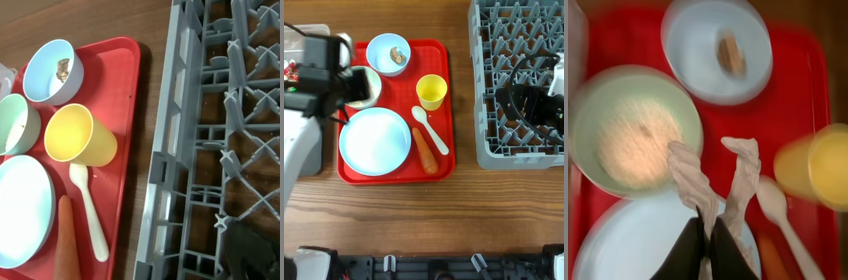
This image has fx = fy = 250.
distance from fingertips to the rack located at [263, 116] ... 25.3 cm.
